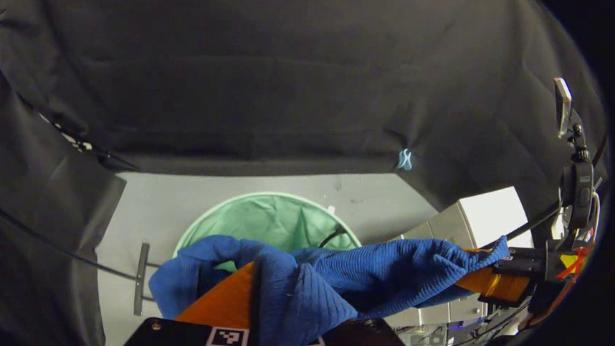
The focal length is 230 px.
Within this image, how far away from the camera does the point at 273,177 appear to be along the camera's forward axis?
3.287 feet

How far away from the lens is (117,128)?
559 mm

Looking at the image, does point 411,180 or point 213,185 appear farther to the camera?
point 411,180

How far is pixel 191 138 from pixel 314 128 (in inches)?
16.94

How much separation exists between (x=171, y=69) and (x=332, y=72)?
1.465 ft

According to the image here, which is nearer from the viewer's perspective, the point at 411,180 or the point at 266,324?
the point at 266,324

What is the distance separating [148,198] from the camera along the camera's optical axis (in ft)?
2.532

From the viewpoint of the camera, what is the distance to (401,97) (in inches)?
28.63

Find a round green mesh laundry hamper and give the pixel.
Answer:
(267,221)

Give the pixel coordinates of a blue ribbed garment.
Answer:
(338, 282)

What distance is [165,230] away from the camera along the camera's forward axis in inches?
28.94

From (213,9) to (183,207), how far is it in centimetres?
79.2

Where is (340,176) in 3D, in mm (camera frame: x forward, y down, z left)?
(1126, 23, -166)

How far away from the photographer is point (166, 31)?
350 millimetres

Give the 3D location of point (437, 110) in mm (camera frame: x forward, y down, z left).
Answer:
(765, -266, -521)

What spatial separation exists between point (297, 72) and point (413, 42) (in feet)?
1.255

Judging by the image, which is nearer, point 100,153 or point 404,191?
point 100,153

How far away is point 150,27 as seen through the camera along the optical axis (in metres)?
0.324

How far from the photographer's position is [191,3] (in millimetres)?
312
